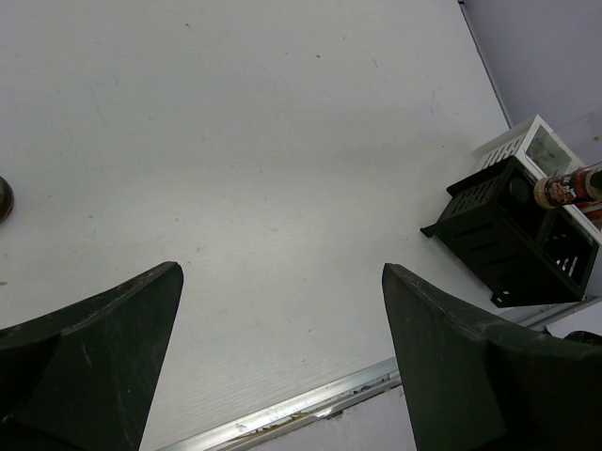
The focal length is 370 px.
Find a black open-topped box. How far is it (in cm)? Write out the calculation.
Pixel: (528, 251)
Edges: (457, 183), (575, 301)
Size in the image = sqrt((575 - 457)**2 + (301 - 183)**2) = 167 px
Actual size ~ 23.4 cm
Depth = focal length * actual size / size in the image = 370 * 23.4 / 167 = 51.8 cm
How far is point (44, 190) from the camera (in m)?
0.41
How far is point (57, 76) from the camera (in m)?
0.45
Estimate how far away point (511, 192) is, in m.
0.49
